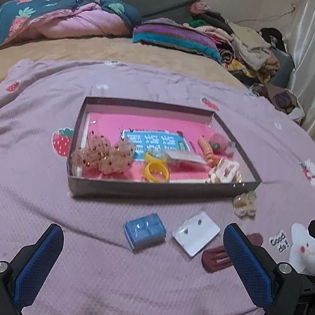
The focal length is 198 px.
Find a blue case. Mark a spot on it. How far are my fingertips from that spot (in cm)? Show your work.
Where the fingertips would meet: pixel (141, 224), depth ≈ 13.1 cm
Blue case: pixel (145, 231), depth ≈ 21.8 cm
Ahead = object depth − fingertip depth = 21.8 − 13.1 = 8.7 cm
Right of the fingertips ≈ 0.4 cm
Down from the fingertips ≈ 3.3 cm
Distance = √(ahead² + right² + down²) = √(8.7² + 0.4² + 3.3²) = 9.3 cm
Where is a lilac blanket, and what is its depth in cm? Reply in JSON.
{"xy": [85, 289], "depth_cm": 17.9}
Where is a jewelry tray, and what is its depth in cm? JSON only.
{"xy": [161, 190], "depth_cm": 26.0}
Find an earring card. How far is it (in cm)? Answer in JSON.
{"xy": [196, 233], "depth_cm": 24.1}
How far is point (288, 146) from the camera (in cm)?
47.1
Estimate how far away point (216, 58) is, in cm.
113.6
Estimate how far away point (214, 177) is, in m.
0.310
